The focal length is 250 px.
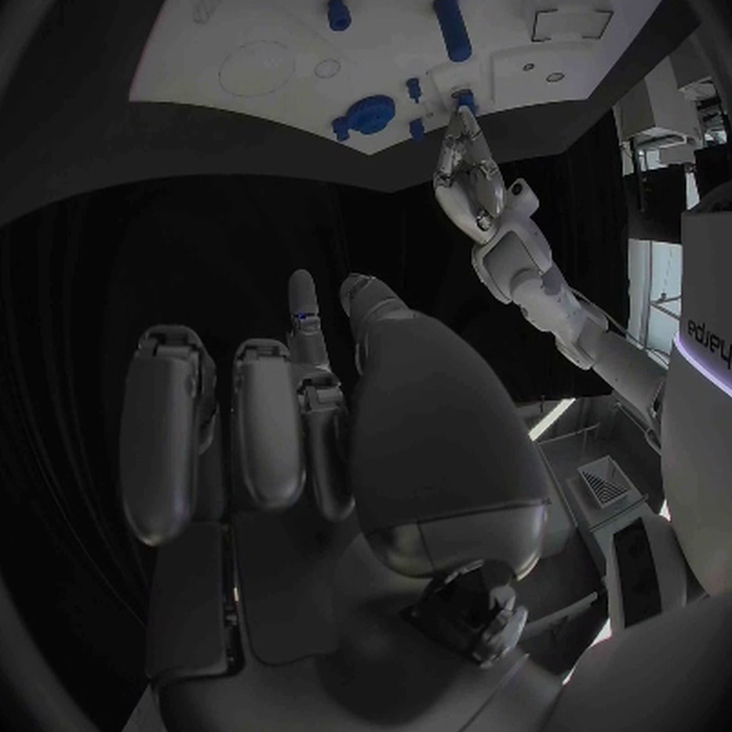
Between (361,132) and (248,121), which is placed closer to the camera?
(248,121)

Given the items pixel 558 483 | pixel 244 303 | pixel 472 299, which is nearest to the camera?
pixel 244 303

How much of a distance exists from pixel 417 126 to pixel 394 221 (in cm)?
61.7

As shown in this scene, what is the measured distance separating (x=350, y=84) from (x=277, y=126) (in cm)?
10.1

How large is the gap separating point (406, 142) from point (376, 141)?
7.9cm

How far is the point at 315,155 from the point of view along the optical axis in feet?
1.113

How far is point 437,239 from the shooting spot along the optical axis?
89.8 centimetres

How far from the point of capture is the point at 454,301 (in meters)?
1.006

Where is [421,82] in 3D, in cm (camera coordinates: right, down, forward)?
(6.4, -24.4, 18.9)

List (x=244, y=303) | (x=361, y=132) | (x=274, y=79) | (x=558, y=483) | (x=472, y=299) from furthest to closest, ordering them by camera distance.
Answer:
(x=558, y=483)
(x=472, y=299)
(x=244, y=303)
(x=361, y=132)
(x=274, y=79)

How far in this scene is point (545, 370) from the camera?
118.5 centimetres

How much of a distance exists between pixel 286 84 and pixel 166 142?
137mm

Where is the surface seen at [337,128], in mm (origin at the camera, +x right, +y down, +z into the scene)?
(-33, -229, 237)

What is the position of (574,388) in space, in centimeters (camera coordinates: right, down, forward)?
(131.3, 14.4, 122.1)

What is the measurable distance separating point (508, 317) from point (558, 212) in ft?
1.926

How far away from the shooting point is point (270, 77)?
0.436ft

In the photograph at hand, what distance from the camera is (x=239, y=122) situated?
0.607 feet

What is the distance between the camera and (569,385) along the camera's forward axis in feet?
3.975

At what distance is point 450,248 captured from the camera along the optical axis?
2.996ft

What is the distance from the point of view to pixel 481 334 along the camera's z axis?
42.66 inches

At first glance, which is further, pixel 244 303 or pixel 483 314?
pixel 483 314

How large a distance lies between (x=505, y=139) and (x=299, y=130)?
0.436m
